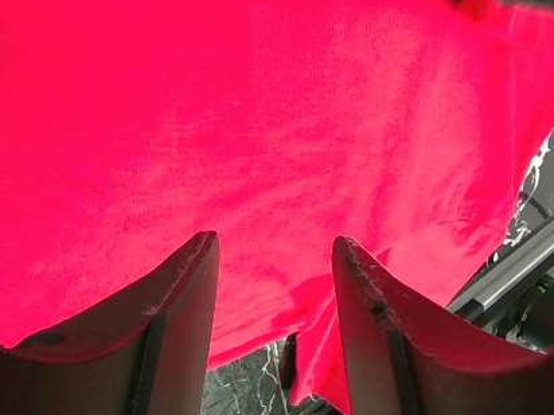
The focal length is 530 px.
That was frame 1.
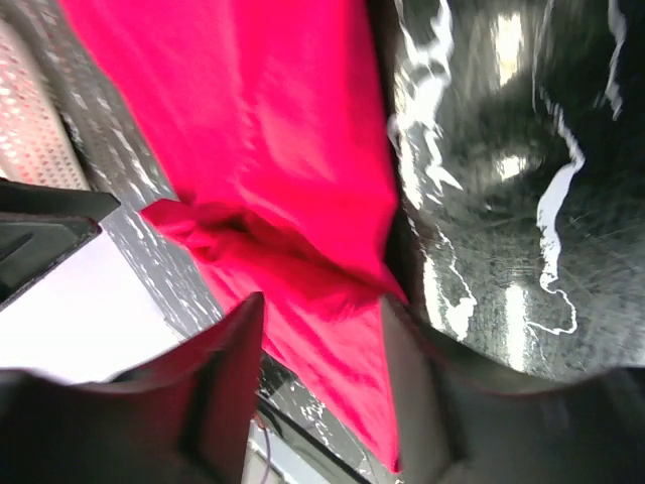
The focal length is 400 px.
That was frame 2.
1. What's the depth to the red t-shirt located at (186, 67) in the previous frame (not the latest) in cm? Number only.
20.4
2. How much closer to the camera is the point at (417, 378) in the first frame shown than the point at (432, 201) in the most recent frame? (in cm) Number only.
8.6
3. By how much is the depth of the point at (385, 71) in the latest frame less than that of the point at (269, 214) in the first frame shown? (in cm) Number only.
13.5
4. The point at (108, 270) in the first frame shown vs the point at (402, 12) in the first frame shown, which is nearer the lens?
point at (108, 270) in the first frame shown
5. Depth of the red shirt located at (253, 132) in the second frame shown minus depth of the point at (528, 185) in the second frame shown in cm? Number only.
6.5
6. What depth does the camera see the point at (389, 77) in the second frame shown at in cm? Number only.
13.0
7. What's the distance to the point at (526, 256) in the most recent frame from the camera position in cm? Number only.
13.4
